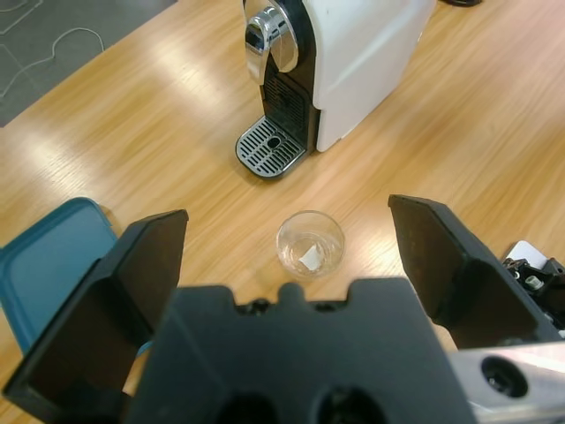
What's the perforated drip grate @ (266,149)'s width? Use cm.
Close to 8.4 centimetres.
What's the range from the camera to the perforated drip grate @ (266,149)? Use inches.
It's roughly 14.4 inches from the lens.
